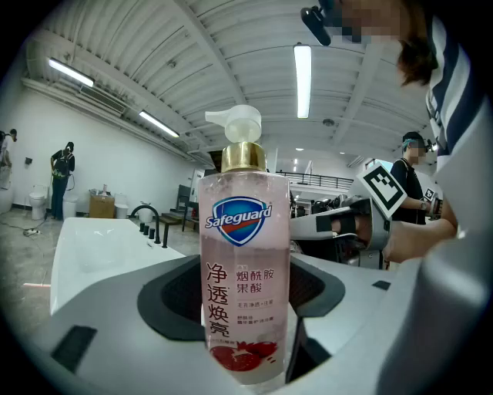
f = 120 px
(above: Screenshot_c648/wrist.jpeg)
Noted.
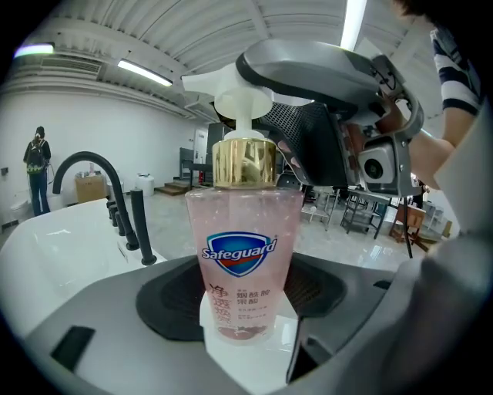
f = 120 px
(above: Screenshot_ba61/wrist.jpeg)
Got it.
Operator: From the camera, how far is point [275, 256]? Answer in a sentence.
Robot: It's about 0.06 meters away.
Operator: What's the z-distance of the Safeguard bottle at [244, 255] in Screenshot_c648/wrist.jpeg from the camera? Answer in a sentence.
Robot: The Safeguard bottle at [244, 255] in Screenshot_c648/wrist.jpeg sits about 0.08 meters away.
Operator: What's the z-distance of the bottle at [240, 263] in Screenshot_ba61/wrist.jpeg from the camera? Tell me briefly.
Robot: 0.06 meters from the camera.
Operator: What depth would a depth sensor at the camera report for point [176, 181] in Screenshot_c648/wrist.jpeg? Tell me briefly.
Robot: Roughly 4.05 meters.
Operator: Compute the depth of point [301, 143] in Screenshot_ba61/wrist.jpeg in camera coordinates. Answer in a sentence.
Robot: That's 0.09 meters.
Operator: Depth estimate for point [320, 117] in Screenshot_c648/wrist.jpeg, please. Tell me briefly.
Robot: 1.69 meters.
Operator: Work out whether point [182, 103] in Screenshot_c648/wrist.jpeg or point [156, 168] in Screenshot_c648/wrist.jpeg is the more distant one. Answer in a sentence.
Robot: Point [156, 168] in Screenshot_c648/wrist.jpeg, it's more distant.
